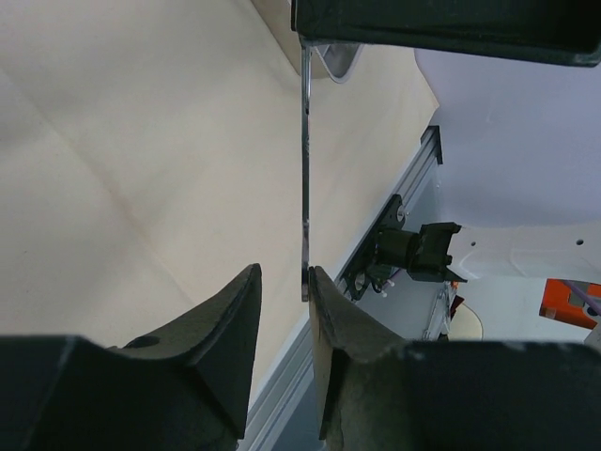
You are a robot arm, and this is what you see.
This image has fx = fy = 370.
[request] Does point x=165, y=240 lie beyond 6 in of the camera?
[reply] yes
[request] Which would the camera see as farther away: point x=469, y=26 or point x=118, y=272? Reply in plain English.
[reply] point x=118, y=272
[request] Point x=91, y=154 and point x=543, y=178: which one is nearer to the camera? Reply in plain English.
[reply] Looks like point x=91, y=154.
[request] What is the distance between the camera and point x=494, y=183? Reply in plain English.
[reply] Close to 30.5 in.
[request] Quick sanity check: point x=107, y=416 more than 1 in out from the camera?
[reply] yes
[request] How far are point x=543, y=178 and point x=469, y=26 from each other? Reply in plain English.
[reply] 29.4 in
